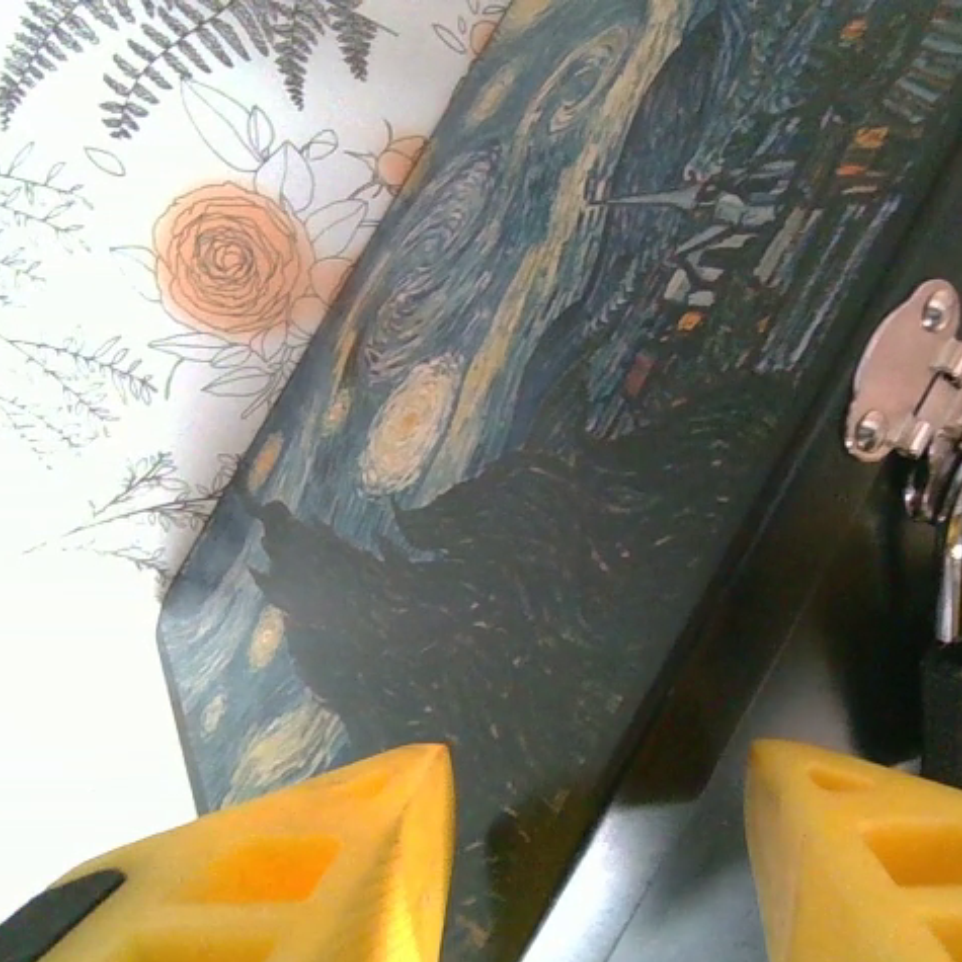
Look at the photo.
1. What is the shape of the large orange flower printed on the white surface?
Roughly round.
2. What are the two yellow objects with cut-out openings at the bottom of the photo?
They are the fingers of a gripper.
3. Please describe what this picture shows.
The picture shows two yellow gripper fingers in front of a dark object decorated with a swirling night-sky painting and fitted with a silver metal fastening, resting on a white surface printed with flowers and ferns.
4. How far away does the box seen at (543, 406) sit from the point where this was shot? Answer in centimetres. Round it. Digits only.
12
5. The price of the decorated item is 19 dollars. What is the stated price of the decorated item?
The stated price is 19 dollars.
